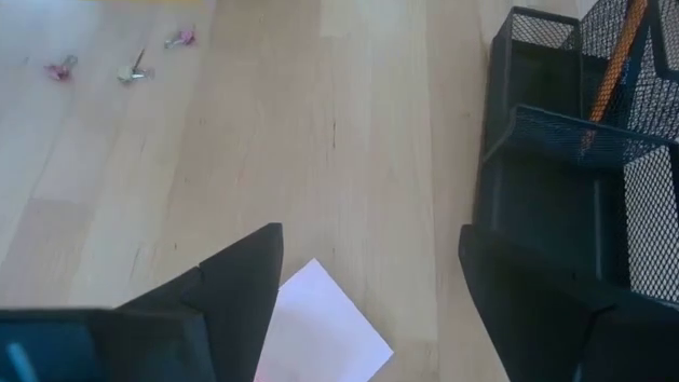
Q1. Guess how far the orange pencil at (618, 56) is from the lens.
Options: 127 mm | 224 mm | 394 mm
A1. 224 mm

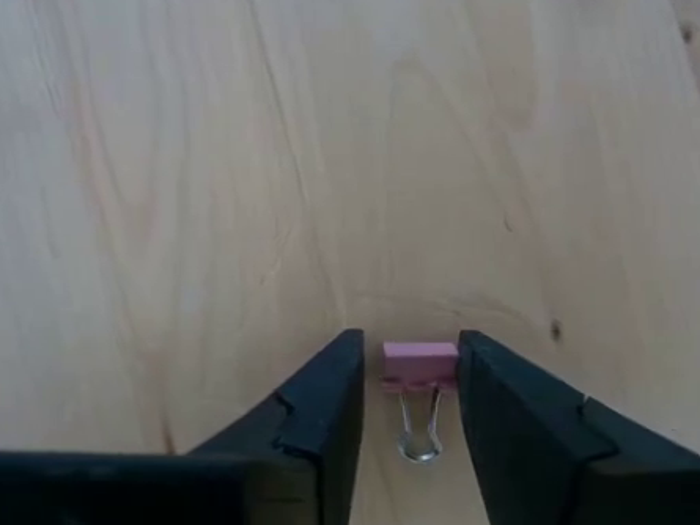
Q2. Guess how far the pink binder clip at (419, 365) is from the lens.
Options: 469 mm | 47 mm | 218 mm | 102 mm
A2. 102 mm

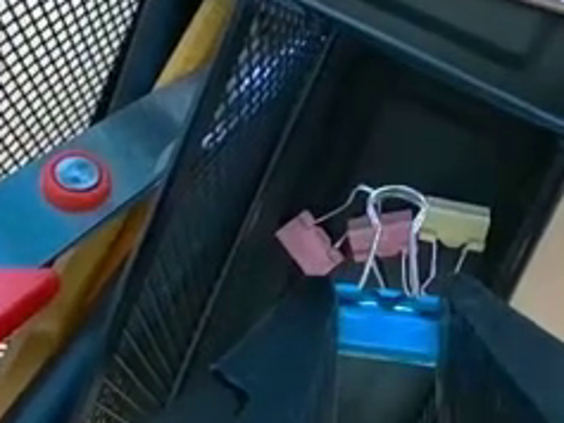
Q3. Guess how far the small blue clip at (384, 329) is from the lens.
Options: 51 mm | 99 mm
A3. 99 mm

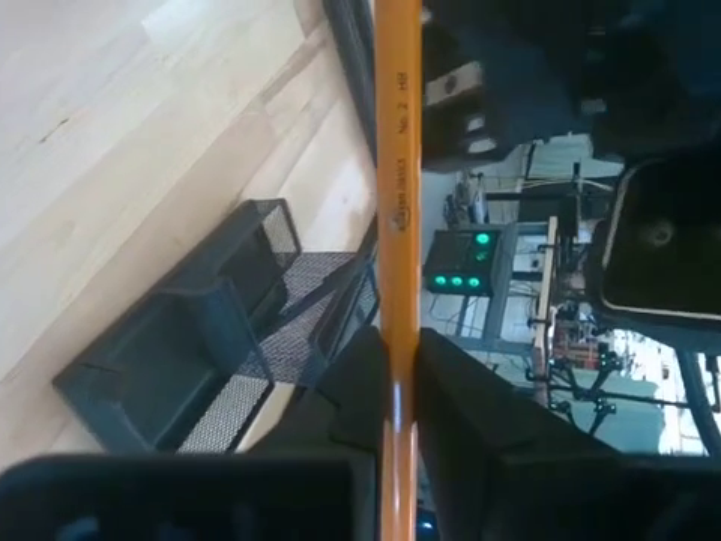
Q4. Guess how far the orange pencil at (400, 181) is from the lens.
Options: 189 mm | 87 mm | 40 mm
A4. 87 mm

